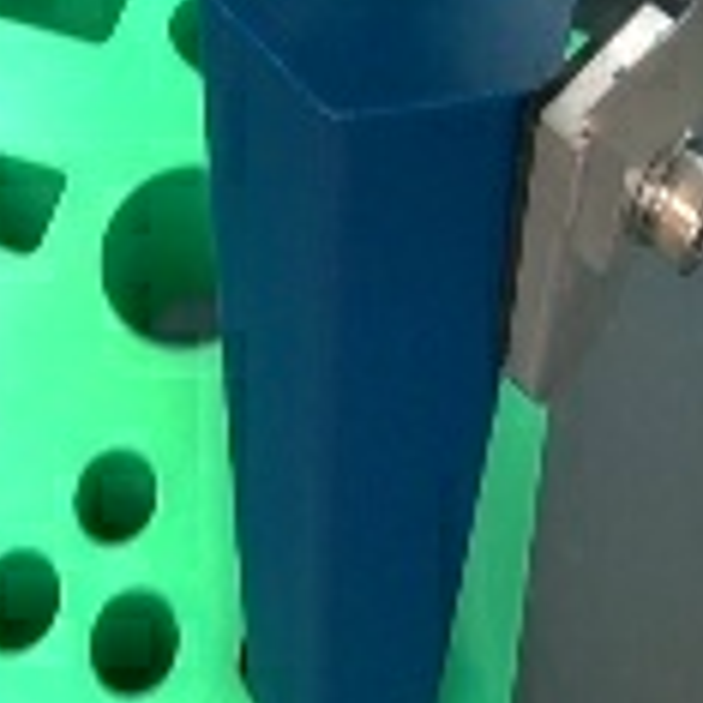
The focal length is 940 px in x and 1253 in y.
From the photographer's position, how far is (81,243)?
286 mm

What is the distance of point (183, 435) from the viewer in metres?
0.259

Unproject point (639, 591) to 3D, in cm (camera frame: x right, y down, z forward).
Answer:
(9.3, 5.8, 29.8)

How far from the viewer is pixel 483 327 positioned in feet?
0.466

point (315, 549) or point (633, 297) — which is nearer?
point (315, 549)

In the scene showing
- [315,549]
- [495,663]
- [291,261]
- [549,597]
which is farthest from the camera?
[549,597]

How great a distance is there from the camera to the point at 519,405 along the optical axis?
0.877ft

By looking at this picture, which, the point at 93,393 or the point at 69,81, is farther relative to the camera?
the point at 69,81

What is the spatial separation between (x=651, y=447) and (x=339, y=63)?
0.234 m

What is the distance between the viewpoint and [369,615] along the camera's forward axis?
0.183 meters

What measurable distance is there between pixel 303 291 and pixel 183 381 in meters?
0.138

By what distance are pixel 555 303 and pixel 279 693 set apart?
0.370 ft

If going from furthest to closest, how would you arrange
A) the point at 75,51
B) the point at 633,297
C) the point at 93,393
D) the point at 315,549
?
the point at 633,297, the point at 75,51, the point at 93,393, the point at 315,549

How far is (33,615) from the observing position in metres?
0.261

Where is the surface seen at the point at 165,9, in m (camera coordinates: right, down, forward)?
(-0.065, -0.090, 0.331)

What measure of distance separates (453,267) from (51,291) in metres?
0.178

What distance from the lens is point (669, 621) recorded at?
0.966ft

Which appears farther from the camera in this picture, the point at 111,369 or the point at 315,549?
the point at 111,369

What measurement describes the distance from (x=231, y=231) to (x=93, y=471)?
12.9 centimetres

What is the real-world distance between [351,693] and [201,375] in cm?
9.4

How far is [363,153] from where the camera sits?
0.118 m

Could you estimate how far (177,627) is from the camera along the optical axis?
0.240 meters

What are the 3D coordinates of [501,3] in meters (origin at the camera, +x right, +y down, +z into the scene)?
(0.020, -0.035, 0.125)
